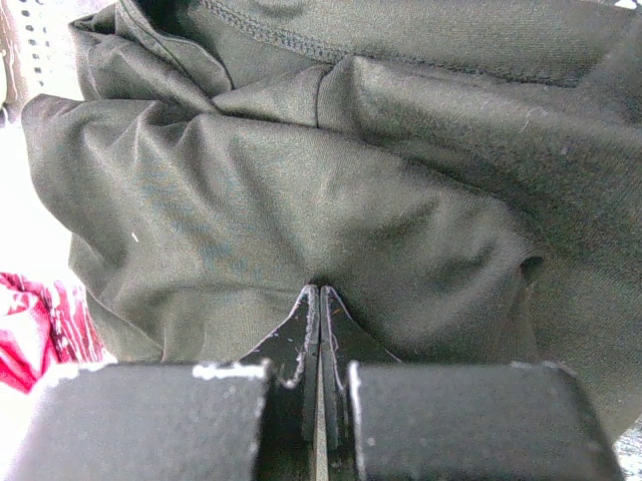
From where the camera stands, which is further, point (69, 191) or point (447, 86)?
point (69, 191)

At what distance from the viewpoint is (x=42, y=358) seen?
0.46 m

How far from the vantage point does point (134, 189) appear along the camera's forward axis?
172 millimetres

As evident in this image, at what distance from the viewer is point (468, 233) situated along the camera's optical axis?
119 millimetres

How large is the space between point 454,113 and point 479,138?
0.033 ft

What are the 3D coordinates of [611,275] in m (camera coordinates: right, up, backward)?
(0.075, -0.008, -0.102)

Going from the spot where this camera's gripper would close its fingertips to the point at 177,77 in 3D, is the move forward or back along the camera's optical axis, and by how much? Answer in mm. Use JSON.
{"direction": "forward", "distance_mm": 38}

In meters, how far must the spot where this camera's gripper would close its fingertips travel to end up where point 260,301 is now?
0.03

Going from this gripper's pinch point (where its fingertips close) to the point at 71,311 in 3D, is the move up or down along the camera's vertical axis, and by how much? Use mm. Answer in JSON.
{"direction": "down", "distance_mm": 48}

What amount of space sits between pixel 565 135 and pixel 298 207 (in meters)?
0.09

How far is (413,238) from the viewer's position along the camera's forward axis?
5.11 inches

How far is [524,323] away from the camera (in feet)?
0.39

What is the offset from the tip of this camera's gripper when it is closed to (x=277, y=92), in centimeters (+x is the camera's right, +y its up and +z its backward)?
(-1.7, 7.8, -0.2)

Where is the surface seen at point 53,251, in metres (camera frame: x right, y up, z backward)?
(-0.272, -0.006, -0.390)

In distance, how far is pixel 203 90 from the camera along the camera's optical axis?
0.601 feet

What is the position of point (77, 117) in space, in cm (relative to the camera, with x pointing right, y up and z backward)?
(-11.8, 6.1, -18.6)

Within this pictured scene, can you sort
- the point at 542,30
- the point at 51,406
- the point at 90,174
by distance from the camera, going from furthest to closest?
the point at 90,174 → the point at 542,30 → the point at 51,406

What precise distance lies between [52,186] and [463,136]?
7.67 inches

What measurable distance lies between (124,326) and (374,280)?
15.6cm

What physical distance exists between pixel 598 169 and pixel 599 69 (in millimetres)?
24

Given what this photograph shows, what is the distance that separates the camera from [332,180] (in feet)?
0.45

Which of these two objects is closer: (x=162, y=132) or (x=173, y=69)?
(x=162, y=132)

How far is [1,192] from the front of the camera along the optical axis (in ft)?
1.47

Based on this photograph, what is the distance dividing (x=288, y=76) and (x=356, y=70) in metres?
0.03

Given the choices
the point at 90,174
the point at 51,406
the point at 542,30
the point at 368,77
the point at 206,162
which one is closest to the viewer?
the point at 51,406

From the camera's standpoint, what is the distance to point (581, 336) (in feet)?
0.36

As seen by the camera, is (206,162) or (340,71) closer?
(340,71)
